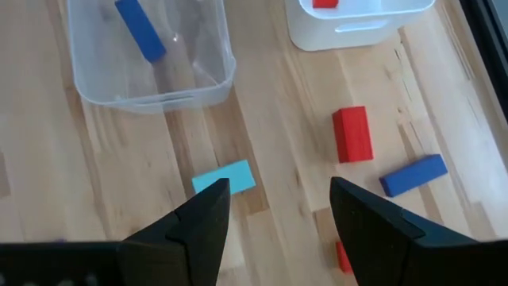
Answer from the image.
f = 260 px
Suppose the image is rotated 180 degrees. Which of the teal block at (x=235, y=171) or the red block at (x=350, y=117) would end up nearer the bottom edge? The red block
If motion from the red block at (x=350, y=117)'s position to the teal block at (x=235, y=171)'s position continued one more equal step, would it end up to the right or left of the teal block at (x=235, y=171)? Left
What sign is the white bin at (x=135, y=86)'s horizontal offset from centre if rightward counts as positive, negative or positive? Negative
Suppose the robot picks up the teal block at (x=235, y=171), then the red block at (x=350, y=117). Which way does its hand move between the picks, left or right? Right
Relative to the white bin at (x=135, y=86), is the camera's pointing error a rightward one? Yes
